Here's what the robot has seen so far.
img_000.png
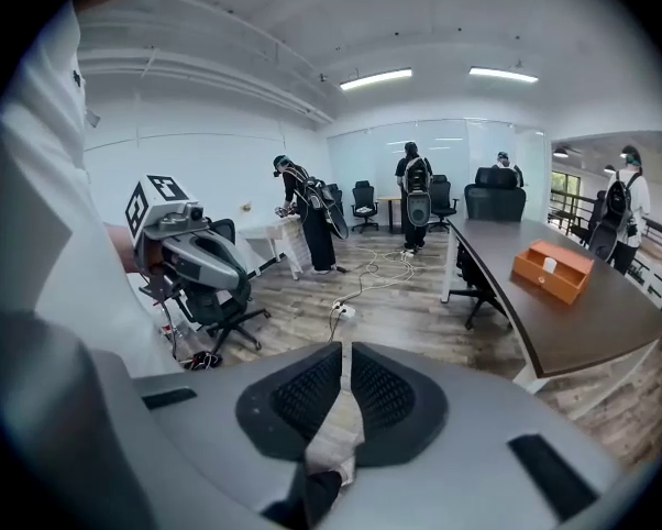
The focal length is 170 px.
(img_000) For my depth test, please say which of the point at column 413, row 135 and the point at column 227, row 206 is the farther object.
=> point at column 413, row 135
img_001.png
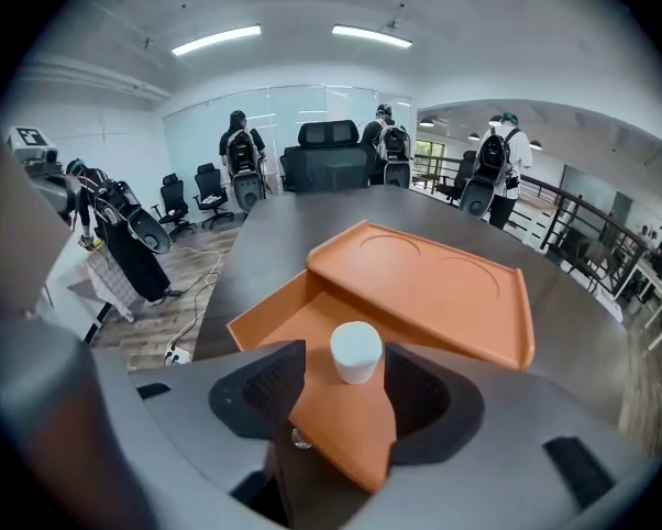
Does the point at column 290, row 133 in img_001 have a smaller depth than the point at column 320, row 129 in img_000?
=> yes
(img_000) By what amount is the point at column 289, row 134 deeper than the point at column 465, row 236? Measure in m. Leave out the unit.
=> 2.17
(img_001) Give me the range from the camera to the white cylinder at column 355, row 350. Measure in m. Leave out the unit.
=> 0.12
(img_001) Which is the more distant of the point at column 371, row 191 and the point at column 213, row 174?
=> point at column 213, row 174
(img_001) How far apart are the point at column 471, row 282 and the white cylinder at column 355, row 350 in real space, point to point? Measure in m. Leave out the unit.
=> 0.16
